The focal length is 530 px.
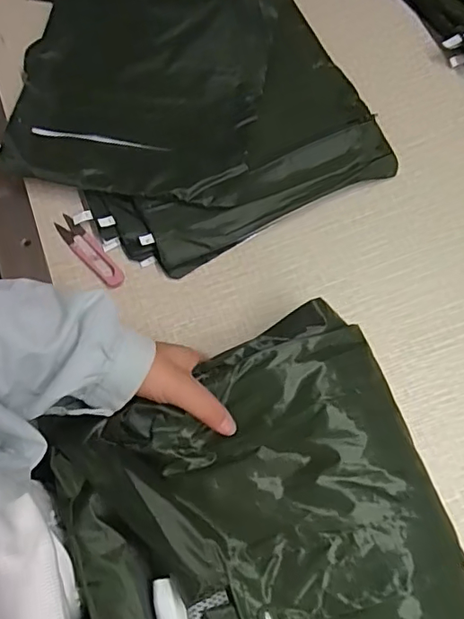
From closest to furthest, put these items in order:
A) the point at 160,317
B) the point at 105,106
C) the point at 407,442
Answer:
the point at 407,442 < the point at 160,317 < the point at 105,106

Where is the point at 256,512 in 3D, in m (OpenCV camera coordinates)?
(0.015, 0.145, 0.392)

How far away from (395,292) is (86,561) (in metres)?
0.36

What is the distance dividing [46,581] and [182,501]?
118mm

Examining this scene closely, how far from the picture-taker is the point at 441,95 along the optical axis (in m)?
0.62

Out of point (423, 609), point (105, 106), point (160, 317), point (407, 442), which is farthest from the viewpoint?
point (105, 106)

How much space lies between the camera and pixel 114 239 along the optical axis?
530mm

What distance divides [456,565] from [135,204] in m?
0.40

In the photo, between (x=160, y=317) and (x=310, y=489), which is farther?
(x=160, y=317)

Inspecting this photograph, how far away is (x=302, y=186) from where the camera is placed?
537 mm

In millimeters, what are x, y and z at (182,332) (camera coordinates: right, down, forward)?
(-51, 21, 513)

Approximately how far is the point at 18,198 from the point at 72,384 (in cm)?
29.0

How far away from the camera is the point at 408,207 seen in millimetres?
561

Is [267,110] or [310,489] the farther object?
[267,110]

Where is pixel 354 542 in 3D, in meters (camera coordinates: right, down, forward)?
(0.082, 0.160, 0.387)

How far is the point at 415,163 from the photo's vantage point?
0.58 metres

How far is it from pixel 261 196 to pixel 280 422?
0.23 metres

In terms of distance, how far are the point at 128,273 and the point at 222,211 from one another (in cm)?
11.2

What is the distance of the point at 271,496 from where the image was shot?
1.298 ft

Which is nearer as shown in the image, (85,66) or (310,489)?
(310,489)

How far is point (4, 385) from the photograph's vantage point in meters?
0.35

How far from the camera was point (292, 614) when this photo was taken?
1.238 ft

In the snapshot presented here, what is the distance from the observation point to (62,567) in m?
0.37
